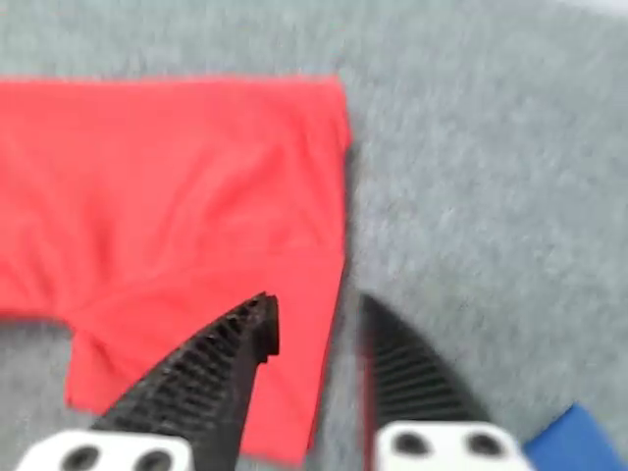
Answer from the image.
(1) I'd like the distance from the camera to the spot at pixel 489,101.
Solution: Around 32.0 cm.
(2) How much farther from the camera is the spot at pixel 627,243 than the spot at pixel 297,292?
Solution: By about 4.8 cm.
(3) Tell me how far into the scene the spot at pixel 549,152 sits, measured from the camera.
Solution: Close to 31.1 cm.
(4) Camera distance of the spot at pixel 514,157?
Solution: About 30.3 cm.
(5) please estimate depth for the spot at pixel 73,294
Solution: 22.3 cm.
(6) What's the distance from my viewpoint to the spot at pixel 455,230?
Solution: That's 27.4 cm.
